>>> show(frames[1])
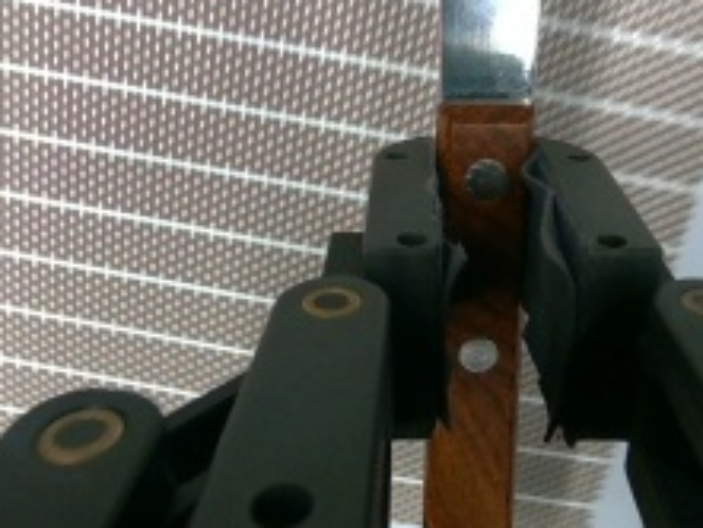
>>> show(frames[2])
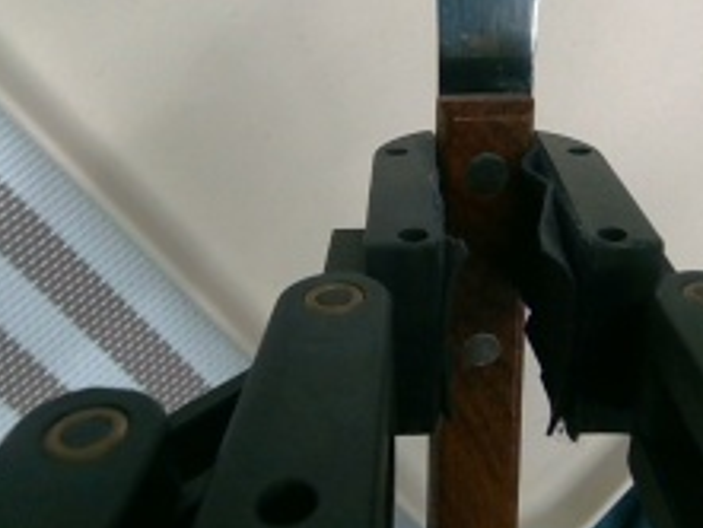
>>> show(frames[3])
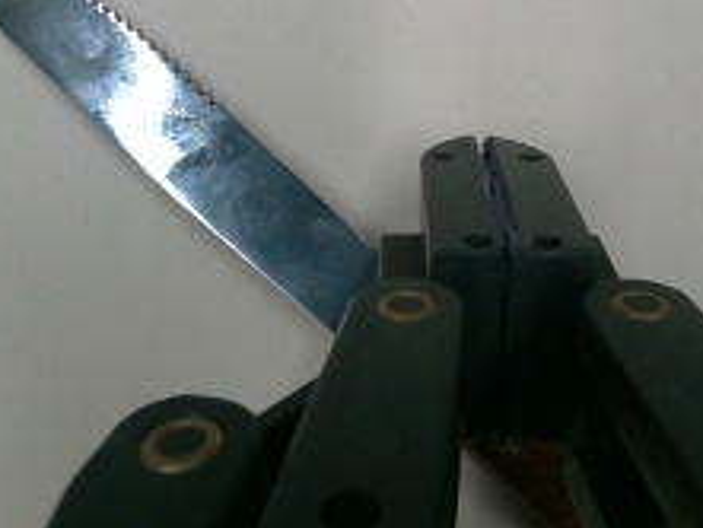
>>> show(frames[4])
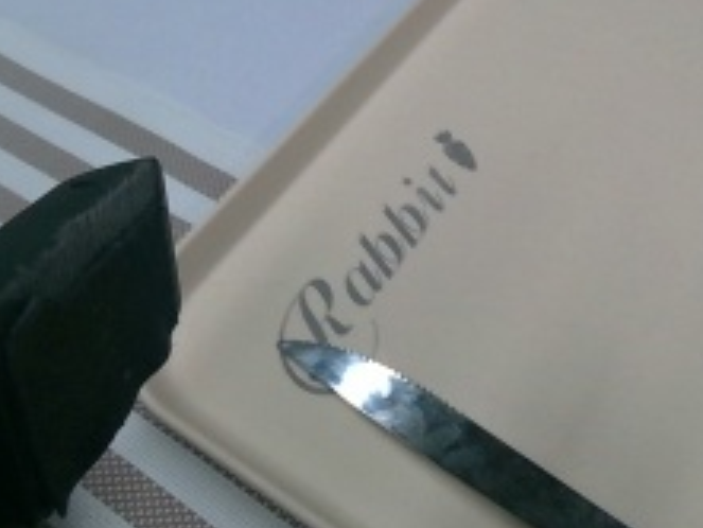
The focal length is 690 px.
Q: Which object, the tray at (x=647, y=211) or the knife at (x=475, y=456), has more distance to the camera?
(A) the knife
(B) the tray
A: (B) the tray
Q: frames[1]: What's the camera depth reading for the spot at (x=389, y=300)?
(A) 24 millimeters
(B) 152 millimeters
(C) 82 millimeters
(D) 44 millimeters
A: (C) 82 millimeters
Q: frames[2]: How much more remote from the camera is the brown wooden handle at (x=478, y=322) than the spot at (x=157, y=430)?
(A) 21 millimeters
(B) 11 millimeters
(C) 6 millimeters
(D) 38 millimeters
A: (D) 38 millimeters
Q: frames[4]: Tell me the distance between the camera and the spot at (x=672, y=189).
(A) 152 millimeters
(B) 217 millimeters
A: (B) 217 millimeters
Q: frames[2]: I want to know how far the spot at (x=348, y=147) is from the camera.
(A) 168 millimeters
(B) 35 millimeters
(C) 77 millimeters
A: (A) 168 millimeters
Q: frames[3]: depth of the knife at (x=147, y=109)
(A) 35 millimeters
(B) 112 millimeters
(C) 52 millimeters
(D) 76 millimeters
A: (B) 112 millimeters
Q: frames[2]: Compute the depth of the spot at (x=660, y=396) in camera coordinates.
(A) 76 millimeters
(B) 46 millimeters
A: (A) 76 millimeters
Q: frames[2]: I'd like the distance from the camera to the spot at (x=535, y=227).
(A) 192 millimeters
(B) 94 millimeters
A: (B) 94 millimeters
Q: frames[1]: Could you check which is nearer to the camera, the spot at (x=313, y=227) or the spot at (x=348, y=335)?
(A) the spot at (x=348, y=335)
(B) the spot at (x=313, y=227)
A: (A) the spot at (x=348, y=335)
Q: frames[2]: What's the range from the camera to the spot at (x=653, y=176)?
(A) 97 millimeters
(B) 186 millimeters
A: (B) 186 millimeters
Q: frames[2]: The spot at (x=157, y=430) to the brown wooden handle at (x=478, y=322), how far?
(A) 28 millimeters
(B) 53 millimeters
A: (B) 53 millimeters
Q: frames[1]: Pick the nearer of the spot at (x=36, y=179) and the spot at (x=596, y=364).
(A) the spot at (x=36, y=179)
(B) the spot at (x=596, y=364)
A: (B) the spot at (x=596, y=364)
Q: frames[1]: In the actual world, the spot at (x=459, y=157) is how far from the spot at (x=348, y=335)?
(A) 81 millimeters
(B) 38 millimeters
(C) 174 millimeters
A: (B) 38 millimeters
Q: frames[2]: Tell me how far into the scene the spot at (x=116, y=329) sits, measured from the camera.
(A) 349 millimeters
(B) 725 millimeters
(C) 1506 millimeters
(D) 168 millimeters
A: (D) 168 millimeters
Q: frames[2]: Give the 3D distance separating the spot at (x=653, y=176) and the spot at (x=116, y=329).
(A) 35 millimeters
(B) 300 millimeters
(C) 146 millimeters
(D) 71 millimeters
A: (C) 146 millimeters
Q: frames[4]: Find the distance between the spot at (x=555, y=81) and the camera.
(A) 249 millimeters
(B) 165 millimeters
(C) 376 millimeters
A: (A) 249 millimeters
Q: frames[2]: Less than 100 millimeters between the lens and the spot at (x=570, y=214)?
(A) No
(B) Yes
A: (B) Yes
